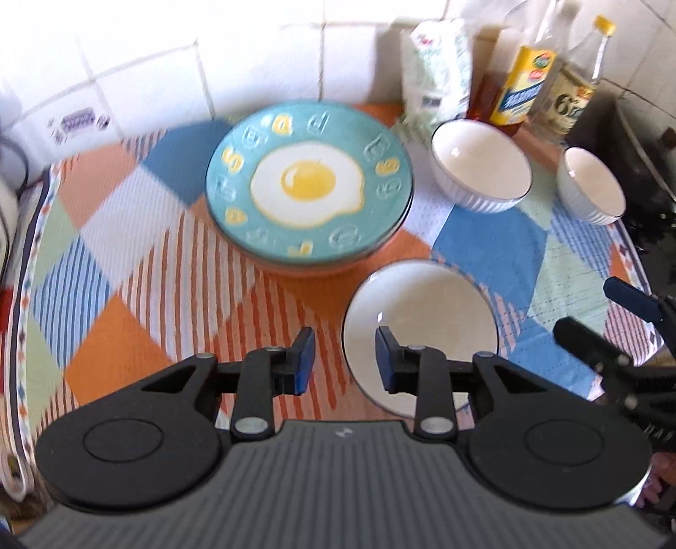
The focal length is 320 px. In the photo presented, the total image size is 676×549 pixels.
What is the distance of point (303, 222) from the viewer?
28.9cm

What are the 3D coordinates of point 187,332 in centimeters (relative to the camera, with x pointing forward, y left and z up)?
(26.2, 14.2, -6.4)

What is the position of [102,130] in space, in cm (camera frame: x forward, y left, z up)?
(33.3, 35.2, 19.5)

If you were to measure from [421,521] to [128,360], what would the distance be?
30.6 cm

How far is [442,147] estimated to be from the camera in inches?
12.64

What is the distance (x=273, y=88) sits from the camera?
1.197 feet

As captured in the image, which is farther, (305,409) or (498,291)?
(498,291)

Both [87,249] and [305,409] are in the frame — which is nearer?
[305,409]

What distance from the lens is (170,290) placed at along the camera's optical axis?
27.8 centimetres

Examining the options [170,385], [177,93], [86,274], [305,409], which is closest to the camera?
[170,385]

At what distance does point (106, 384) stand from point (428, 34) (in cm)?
52.3

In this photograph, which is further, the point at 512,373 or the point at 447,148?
the point at 447,148

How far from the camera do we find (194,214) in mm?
316

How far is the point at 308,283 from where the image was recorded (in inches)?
11.45

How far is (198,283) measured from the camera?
0.929ft

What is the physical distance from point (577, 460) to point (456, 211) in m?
0.33

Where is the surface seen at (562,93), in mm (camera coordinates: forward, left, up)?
(335, -333, 255)

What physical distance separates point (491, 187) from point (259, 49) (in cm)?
32.1

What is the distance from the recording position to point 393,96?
16.03 inches

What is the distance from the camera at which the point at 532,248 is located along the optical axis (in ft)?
1.06

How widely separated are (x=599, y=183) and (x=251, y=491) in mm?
516

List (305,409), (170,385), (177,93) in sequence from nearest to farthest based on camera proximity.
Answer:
(170,385) → (305,409) → (177,93)

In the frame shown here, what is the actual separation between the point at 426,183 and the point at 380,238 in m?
0.13
